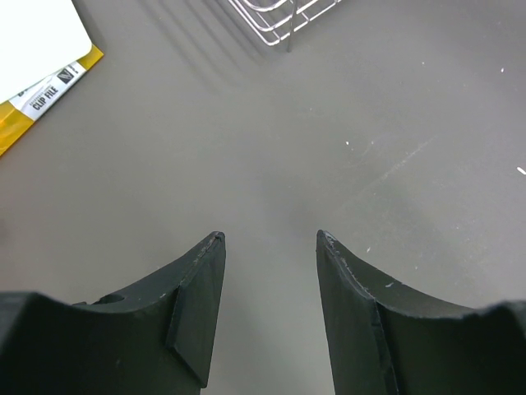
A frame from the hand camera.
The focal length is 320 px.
Q: left/right distance from the fingertips to the dish rack @ column 274, row 20
Reply in plain English.
A: Looks like 0.4 cm to the right.
Q: From where this photo was taken, how far away is the dish rack @ column 274, row 20? Reply in plain English.
A: Approximately 30.3 cm.
